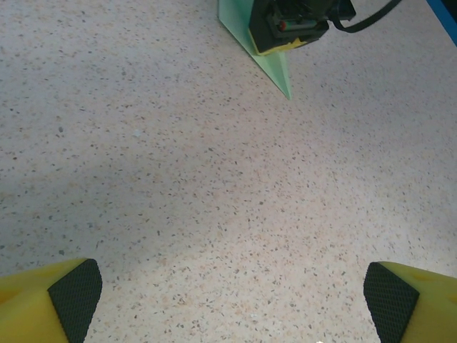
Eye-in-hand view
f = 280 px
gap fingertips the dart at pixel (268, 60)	0.322 m.
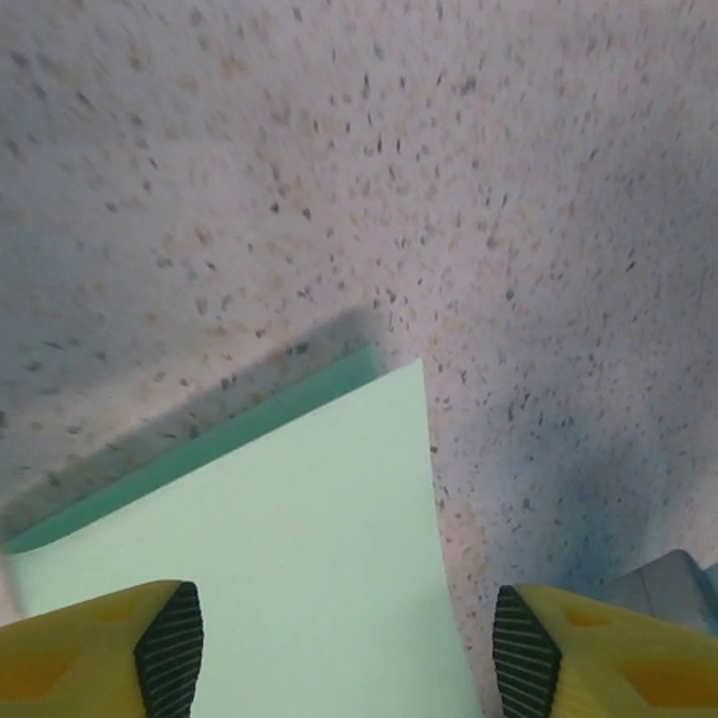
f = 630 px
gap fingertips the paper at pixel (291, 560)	0.057 m.
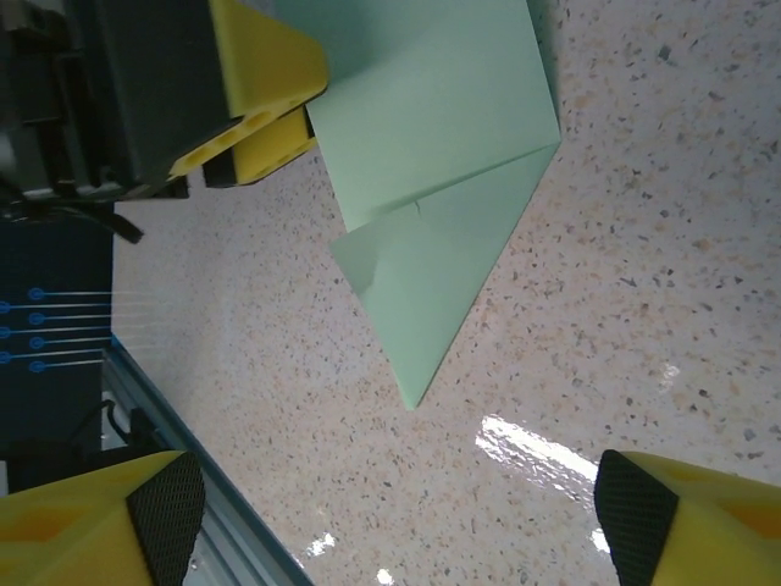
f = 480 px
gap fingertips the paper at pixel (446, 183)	0.126 m.
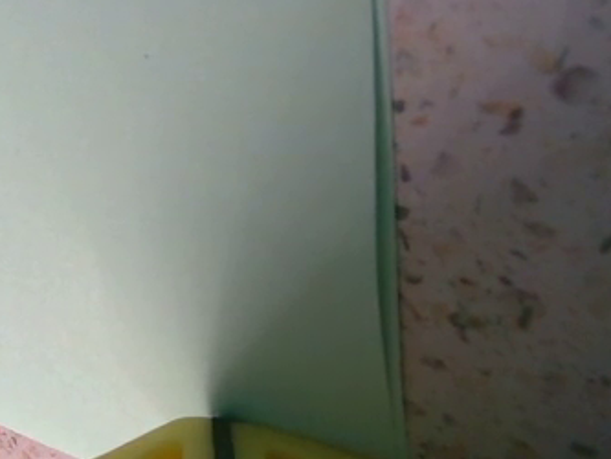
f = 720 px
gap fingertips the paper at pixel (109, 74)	0.051 m.
